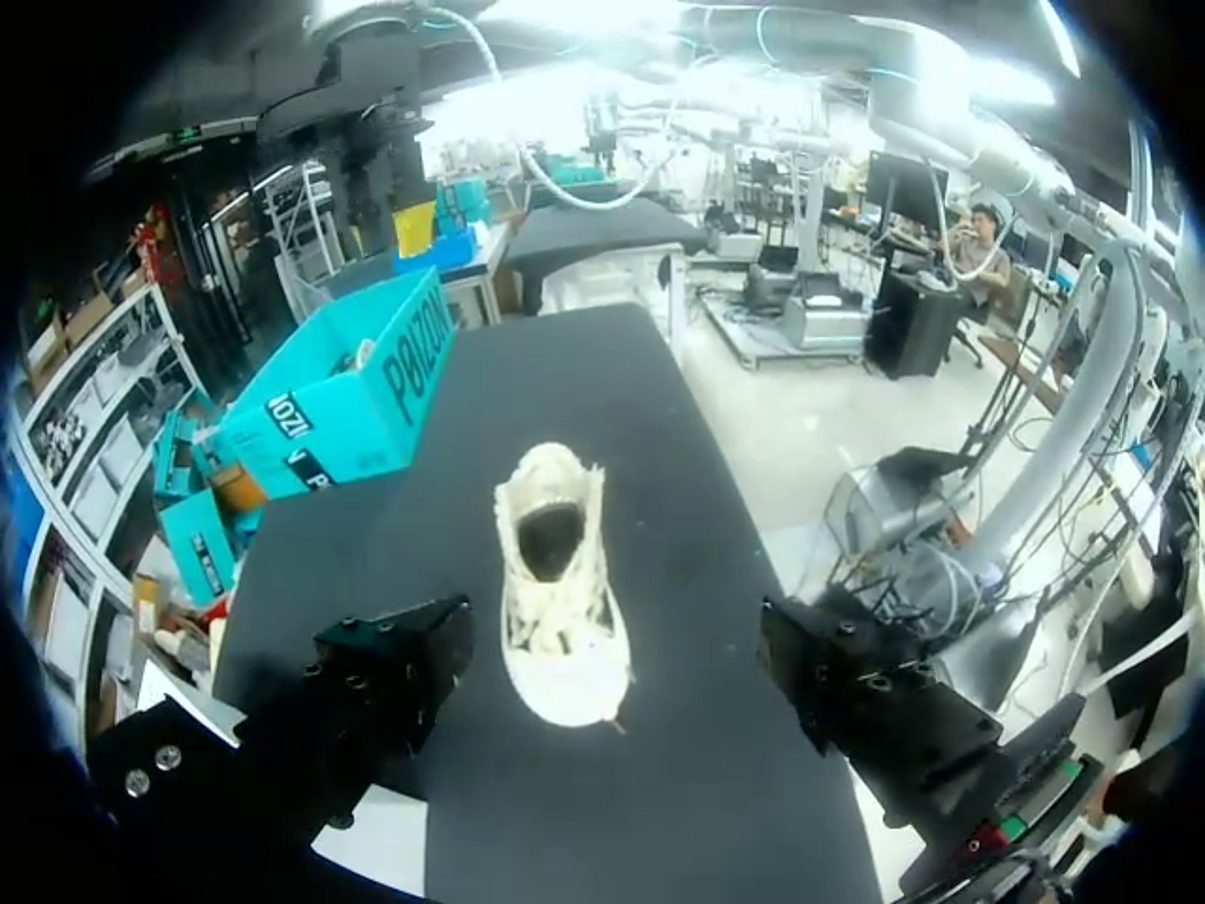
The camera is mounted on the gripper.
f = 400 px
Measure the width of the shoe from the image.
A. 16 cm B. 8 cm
B
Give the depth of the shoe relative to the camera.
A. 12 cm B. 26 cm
B
